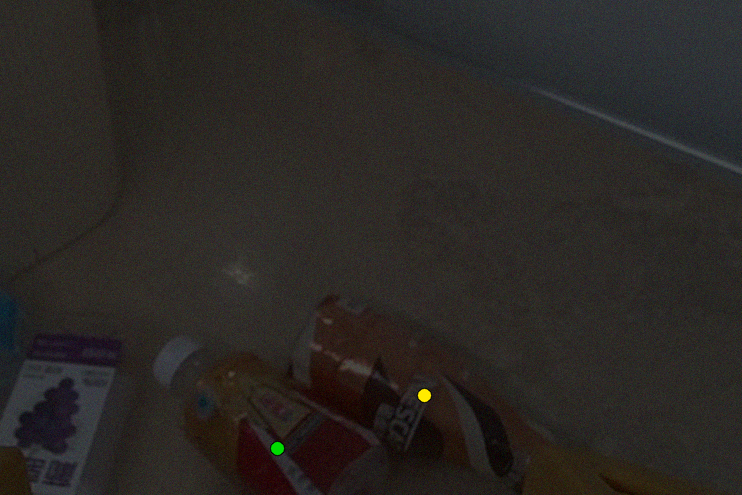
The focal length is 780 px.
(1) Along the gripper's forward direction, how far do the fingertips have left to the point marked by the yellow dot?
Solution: approx. 23.3 cm
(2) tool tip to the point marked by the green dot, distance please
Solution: approx. 28.1 cm
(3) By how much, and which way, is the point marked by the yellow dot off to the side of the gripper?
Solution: right by 7.3 cm
